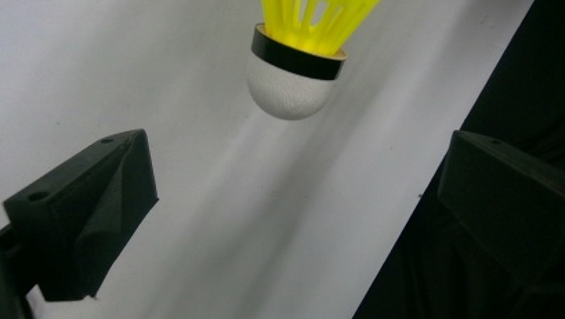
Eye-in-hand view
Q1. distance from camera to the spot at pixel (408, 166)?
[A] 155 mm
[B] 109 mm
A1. [A]

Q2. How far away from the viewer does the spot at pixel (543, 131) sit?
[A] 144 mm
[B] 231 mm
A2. [B]

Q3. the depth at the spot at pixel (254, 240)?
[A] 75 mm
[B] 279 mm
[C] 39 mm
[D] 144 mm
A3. [D]

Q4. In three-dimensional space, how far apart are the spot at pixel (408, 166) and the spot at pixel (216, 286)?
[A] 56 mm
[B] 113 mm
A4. [B]

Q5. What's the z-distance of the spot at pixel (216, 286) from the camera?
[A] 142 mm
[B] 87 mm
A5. [A]

